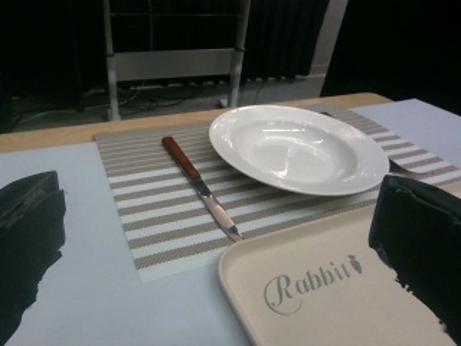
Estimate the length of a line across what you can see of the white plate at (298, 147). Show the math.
True size ≈ 20.8 cm
Edges: (208, 130), (388, 170)
Size in the image = √((388 - 208)² + (170 - 130)²) = 184 px
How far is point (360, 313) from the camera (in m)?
0.23
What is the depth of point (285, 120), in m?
0.45
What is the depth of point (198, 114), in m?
0.57
